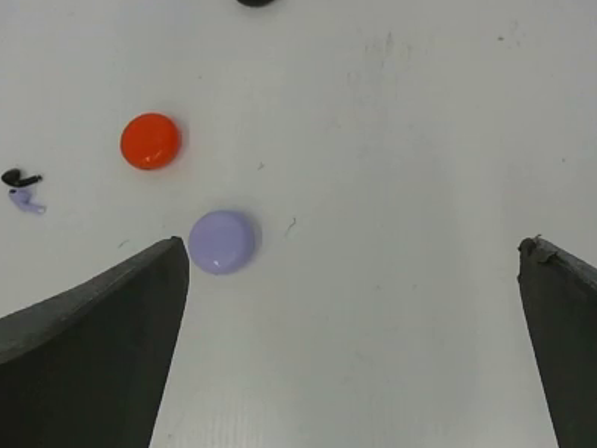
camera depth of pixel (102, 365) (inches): 4
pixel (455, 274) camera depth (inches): 17
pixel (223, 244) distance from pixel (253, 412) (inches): 5
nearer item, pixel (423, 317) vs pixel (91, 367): pixel (91, 367)
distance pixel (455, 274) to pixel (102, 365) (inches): 14
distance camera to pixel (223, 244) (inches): 18
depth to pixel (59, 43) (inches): 22
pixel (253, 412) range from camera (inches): 17
